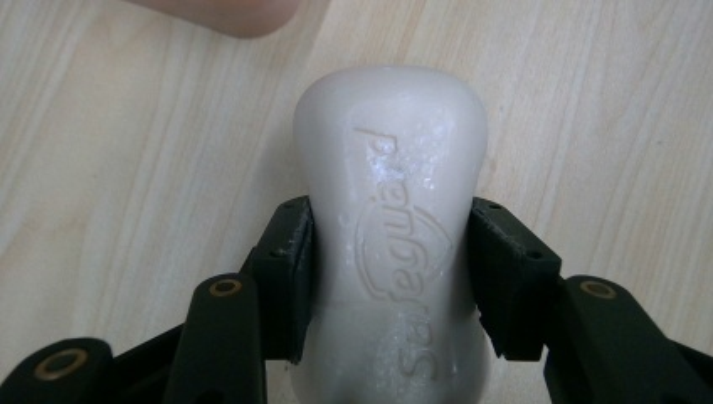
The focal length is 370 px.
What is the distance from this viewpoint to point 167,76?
0.132 metres

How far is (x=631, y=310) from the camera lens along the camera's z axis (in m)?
0.062

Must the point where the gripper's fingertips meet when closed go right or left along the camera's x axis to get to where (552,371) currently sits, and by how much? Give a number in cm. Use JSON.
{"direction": "right", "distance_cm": 2.8}

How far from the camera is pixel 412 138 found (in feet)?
0.265

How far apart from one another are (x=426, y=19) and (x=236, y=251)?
0.361 feet

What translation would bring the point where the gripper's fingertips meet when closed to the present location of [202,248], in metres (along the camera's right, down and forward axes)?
(-0.065, 0.009, 0.017)

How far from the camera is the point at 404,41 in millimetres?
134

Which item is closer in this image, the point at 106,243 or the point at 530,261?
the point at 530,261

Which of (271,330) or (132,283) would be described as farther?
(132,283)

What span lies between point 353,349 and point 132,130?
113 mm

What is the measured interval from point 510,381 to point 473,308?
0.214ft

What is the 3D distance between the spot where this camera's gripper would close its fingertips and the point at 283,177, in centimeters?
4.4

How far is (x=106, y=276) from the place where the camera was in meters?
0.130

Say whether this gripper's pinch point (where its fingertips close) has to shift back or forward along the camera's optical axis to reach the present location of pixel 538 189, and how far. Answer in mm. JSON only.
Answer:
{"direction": "forward", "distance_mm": 20}

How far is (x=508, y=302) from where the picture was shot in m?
0.072

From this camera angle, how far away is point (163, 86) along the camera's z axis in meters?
0.132

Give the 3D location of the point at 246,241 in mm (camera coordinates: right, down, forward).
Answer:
(-40, 14, 131)

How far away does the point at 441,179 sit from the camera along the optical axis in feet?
0.268

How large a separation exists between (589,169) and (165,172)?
15.5 cm

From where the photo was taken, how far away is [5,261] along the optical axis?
0.129m

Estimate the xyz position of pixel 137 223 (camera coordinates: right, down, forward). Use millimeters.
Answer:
(-79, 7, 130)

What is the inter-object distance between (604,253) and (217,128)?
0.489 feet

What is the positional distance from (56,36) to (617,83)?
0.683 feet

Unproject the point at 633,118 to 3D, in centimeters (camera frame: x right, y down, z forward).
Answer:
(10.4, -3.1, 13.6)

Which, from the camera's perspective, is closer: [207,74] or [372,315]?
[372,315]
